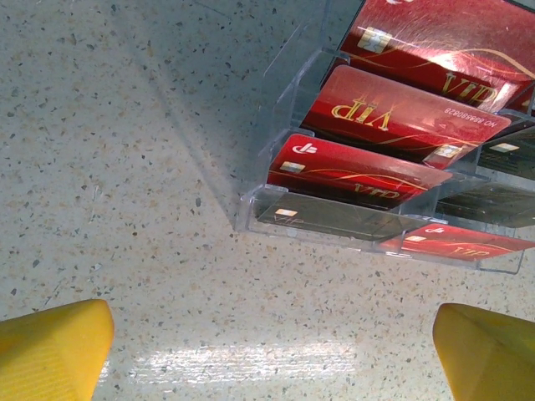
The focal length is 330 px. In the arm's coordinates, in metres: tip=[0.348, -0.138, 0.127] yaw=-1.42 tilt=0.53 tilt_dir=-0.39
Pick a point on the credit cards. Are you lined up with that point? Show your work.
Credit cards: at (359, 171)
Going straight down, the gripper lands at: (220, 249)
Gap right in the picture ≈ 0.061 m
Gap up in the picture ≈ 0.046 m
Picture right, in the arm's axes = (cos(yaw), sin(yaw)) = (cos(-1.42), sin(-1.42)) = (0.150, -0.989)
Picture up, in the arm's axes = (-sin(yaw), cos(yaw)) = (0.989, 0.150)
Move = gap right × picture right + gap up × picture up = 0.061 × (0.150, -0.989) + 0.046 × (0.989, 0.150) = (0.055, -0.053) m
New position = tip + move = (0.348, -0.138) + (0.055, -0.053) = (0.403, -0.191) m
Length of the move = √(0.055² + (-0.053)²) = 0.076 m
Lined up (within 0.02 m)? 0.076 ≥ 0.02, so no
